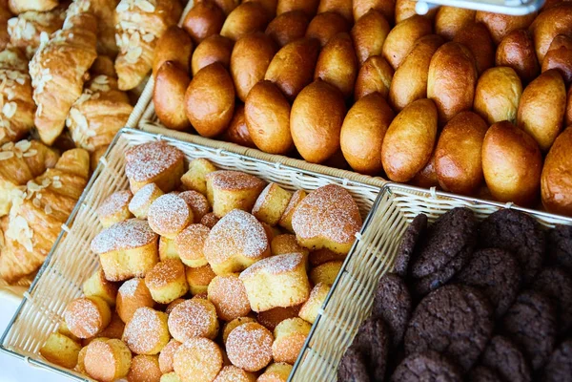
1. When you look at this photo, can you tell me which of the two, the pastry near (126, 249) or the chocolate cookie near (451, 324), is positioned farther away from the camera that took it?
The pastry.
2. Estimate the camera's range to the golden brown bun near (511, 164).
898 mm.
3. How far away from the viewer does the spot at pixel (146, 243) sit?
995 mm.
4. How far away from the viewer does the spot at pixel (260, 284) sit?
907 mm.
